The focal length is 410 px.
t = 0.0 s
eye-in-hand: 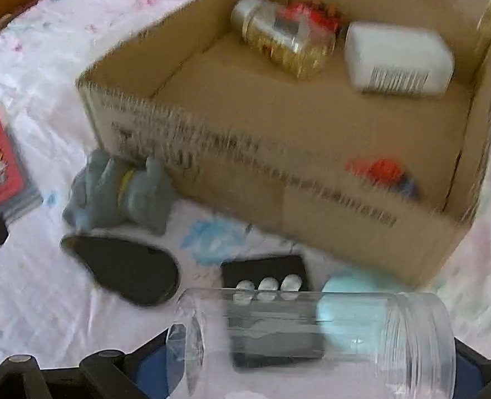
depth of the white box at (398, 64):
30.6cm
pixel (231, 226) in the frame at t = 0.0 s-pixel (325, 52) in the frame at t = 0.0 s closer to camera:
pixel (231, 226) in the frame at t = 0.0 s
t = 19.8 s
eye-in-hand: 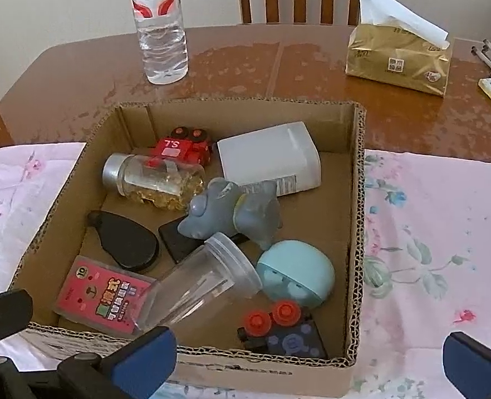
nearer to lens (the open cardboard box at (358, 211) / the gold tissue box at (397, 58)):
the open cardboard box
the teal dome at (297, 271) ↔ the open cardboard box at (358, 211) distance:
6.0cm
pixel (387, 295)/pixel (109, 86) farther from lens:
pixel (109, 86)
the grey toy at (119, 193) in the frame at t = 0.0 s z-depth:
24.8cm
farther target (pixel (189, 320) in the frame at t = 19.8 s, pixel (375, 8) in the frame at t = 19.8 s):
pixel (375, 8) in the frame at t = 19.8 s
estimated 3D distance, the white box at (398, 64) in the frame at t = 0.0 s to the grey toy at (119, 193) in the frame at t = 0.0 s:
23.1cm
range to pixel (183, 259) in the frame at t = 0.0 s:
25.6cm
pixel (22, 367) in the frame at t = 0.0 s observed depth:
8.2cm
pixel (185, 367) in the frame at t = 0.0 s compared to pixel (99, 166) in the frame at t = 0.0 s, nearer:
pixel (185, 367) in the frame at t = 0.0 s
